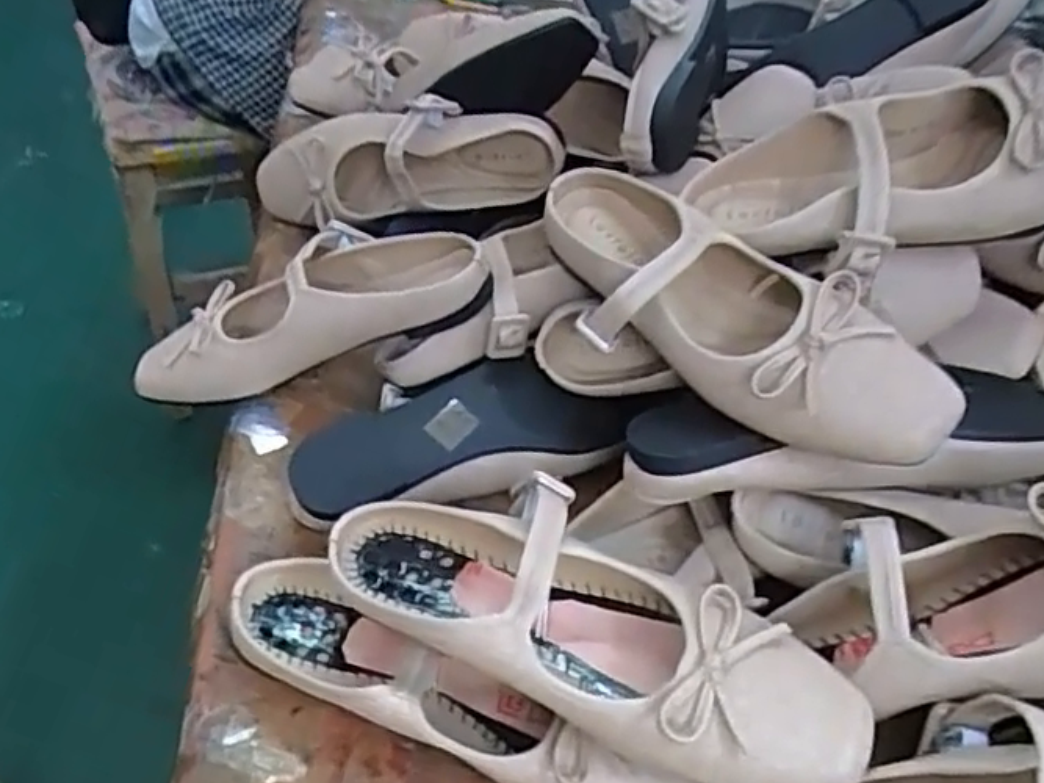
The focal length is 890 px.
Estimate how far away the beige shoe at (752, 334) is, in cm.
46.4
